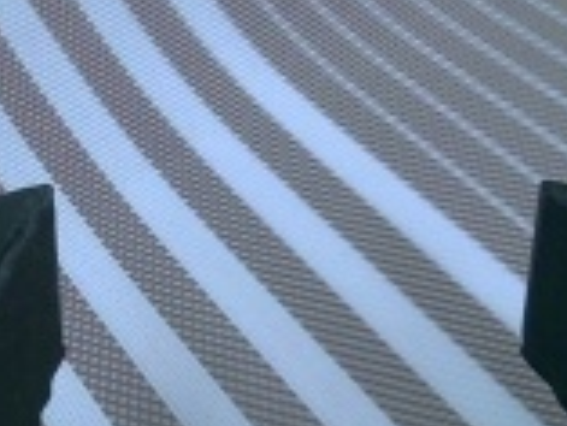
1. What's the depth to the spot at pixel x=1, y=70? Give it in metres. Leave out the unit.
0.205
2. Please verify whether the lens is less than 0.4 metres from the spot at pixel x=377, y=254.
yes
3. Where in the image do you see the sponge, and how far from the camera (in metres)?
sponge not visible
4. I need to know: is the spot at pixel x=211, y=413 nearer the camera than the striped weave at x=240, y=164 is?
yes
